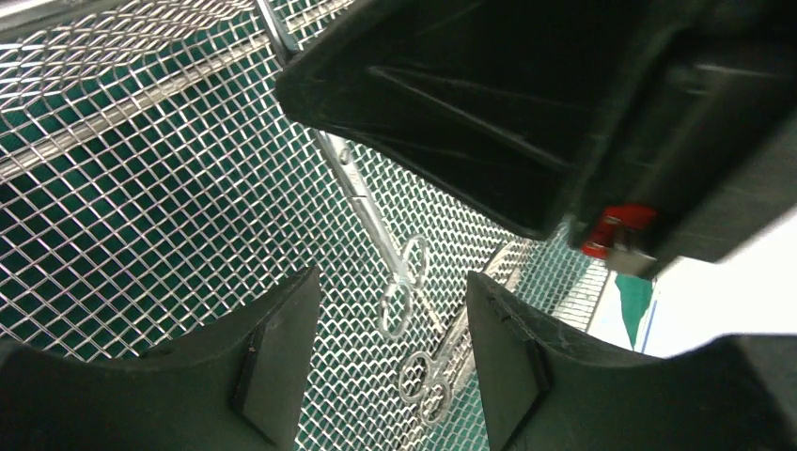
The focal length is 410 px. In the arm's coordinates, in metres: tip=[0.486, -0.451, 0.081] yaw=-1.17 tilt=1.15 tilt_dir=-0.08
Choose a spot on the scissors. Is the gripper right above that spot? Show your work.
Scissors: pixel (435, 362)
Spot straight below the gripper: (319, 273)
Error right in the image ≈ 0.085 m
Error up in the image ≈ -0.055 m
Image right, in the arm's axes = (cos(yaw), sin(yaw)) = (cos(-1.17), sin(-1.17)) = (0.390, -0.921)
Image up, in the arm's axes = (-sin(yaw), cos(yaw)) = (0.921, 0.390)
Move = error right × image right + error up × image up = 0.085 × (0.390, -0.921) + (-0.055) × (0.921, 0.390) = (-0.018, -0.100) m
Target = tip + move = (0.486, -0.451) + (-0.018, -0.100) = (0.468, -0.551) m
Length of the move = √((-0.018)² + (-0.100)²) = 0.102 m
Lined up (within 0.02 m)? 0.102 ≥ 0.02, so no
